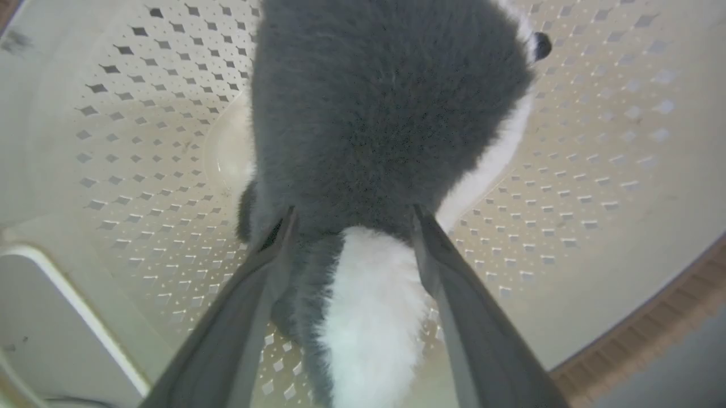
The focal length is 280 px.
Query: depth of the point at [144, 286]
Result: 14.6 cm
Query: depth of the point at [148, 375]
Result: 12.3 cm
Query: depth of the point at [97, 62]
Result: 14.0 cm
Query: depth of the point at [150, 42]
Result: 15.4 cm
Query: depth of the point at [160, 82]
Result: 17.6 cm
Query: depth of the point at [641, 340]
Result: 8.0 cm
